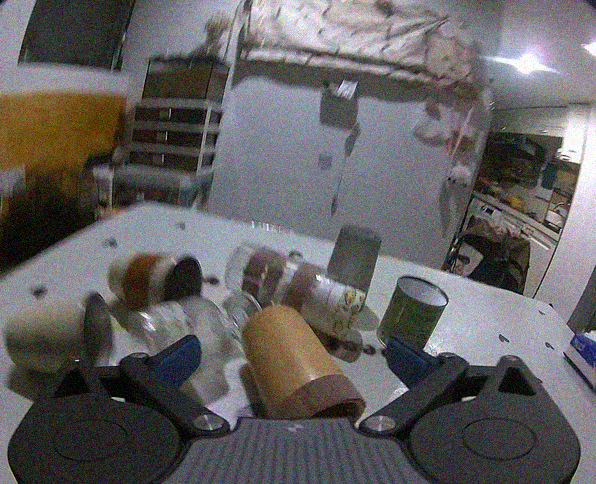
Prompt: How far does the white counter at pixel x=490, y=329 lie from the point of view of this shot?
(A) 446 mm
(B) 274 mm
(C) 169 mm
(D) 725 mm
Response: (A) 446 mm

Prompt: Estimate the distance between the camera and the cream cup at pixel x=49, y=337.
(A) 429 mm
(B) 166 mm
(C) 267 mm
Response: (B) 166 mm

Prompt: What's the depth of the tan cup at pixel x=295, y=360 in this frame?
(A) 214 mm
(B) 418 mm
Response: (A) 214 mm

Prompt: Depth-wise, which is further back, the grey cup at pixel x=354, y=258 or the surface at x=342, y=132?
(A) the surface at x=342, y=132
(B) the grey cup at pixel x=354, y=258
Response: (A) the surface at x=342, y=132

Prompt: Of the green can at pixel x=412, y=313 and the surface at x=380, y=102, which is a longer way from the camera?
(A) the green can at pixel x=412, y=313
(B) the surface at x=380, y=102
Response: (B) the surface at x=380, y=102

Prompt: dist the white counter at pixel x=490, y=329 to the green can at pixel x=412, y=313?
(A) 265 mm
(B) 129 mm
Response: (A) 265 mm

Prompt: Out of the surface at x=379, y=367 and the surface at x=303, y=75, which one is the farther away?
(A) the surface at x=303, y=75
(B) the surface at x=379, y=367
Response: (A) the surface at x=303, y=75

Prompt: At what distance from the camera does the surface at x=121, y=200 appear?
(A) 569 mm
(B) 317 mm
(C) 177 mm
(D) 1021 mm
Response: (D) 1021 mm

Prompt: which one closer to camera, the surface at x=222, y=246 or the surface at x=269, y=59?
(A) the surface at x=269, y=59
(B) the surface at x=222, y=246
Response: (B) the surface at x=222, y=246

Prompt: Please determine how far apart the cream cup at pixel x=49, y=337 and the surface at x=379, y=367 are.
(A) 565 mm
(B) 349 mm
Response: (B) 349 mm

